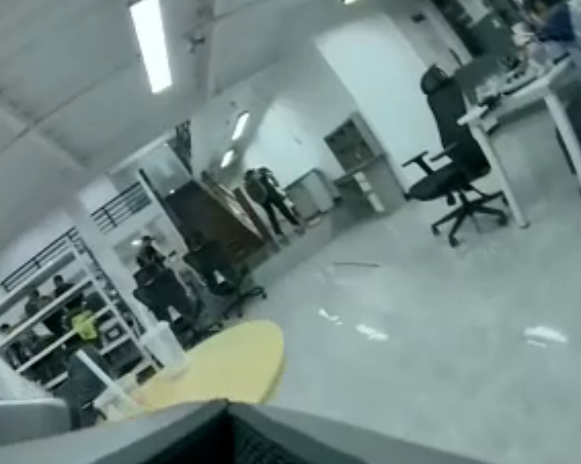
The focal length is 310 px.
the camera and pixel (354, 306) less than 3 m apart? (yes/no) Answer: Yes
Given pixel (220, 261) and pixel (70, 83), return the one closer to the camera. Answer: Pixel (70, 83)
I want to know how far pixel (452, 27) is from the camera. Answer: 3.99 m
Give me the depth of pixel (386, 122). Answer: 3.65 m
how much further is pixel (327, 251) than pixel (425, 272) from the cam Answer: 1.93 m
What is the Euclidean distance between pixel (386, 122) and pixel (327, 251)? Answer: 1.73 m
